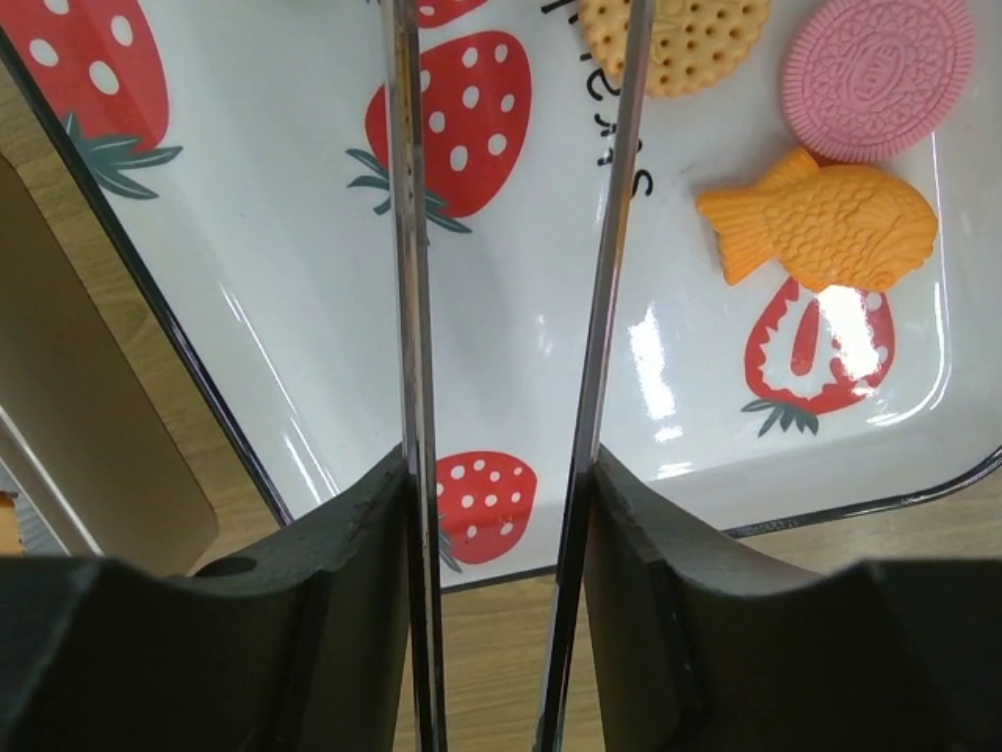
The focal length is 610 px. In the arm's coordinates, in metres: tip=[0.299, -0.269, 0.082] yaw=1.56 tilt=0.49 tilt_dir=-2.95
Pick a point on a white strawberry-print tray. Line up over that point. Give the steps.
White strawberry-print tray: pixel (771, 403)
Spot straight below the gripper: (522, 356)
Gap right in the image ≈ 0.085 m
Gap up in the image ≈ -0.013 m
Image right, in the arm's axes = (cos(yaw), sin(yaw)) = (cos(1.56), sin(1.56)) = (0.011, 1.000)
Image up, in the arm's axes = (-sin(yaw), cos(yaw)) = (-1.000, 0.011)
Move = gap right × image right + gap up × image up = 0.085 × (0.011, 1.000) + (-0.013) × (-1.000, 0.011) = (0.014, 0.085) m
Target = tip + move = (0.299, -0.269) + (0.014, 0.085) = (0.313, -0.184) m
Length of the move = √(0.014² + 0.085²) = 0.086 m
Lined up to begin with (within 0.02 m)? 0.086 ≥ 0.02, so no
